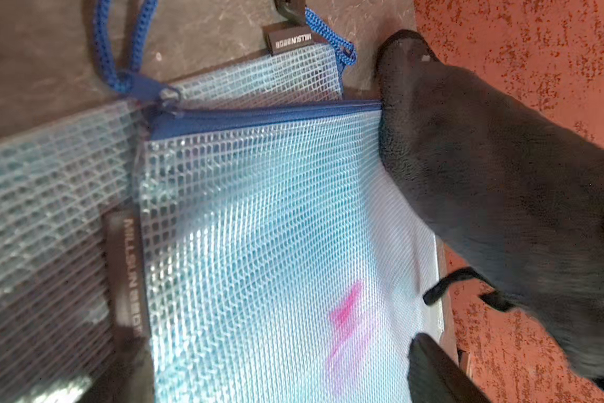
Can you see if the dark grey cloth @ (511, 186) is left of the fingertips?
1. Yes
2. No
2. No

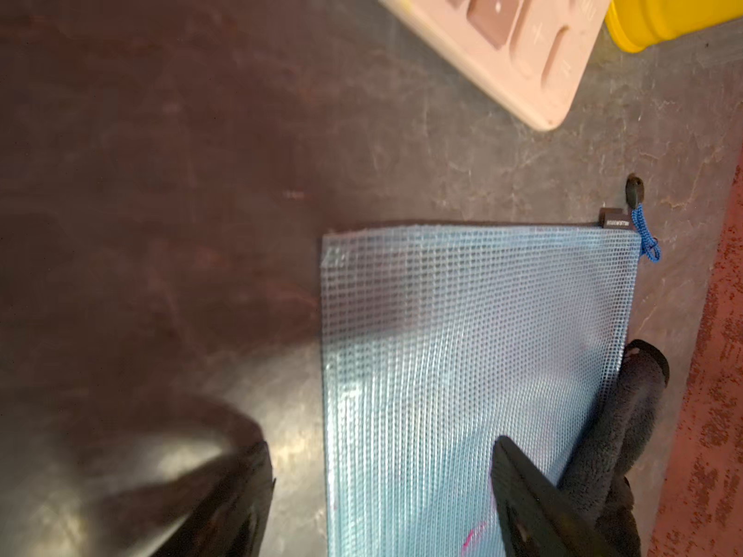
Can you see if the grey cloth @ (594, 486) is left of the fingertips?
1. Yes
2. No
2. No

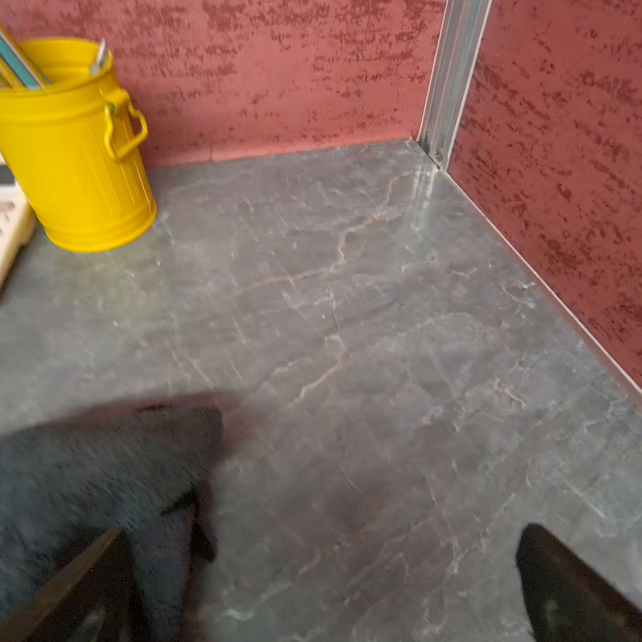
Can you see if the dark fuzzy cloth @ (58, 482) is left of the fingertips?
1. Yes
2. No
1. Yes

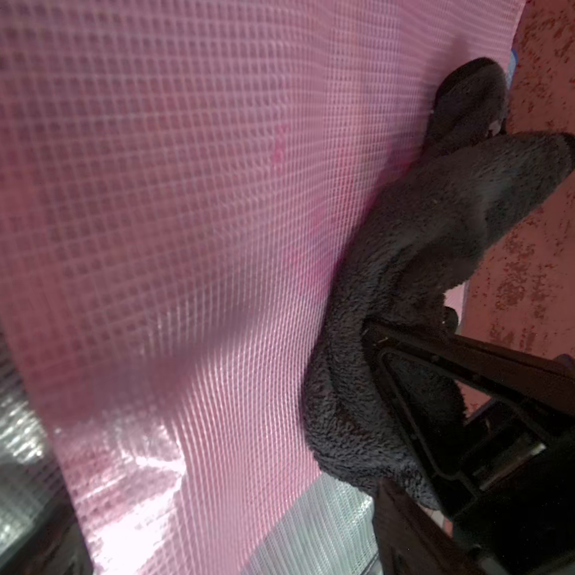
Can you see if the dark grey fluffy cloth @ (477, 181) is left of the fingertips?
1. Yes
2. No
2. No

